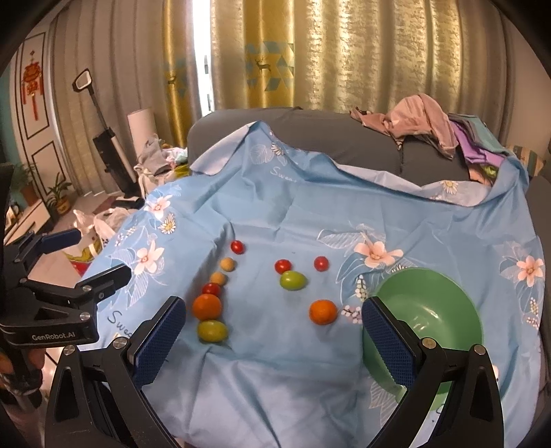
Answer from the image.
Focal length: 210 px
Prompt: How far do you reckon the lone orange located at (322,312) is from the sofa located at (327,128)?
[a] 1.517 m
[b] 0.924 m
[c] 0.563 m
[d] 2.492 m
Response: c

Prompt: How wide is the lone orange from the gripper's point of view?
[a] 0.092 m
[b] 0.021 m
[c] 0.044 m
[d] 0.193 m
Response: c

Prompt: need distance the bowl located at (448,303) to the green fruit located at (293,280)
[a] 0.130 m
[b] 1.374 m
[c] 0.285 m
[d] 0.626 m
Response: c

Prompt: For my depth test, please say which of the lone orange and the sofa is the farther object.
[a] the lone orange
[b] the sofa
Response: b

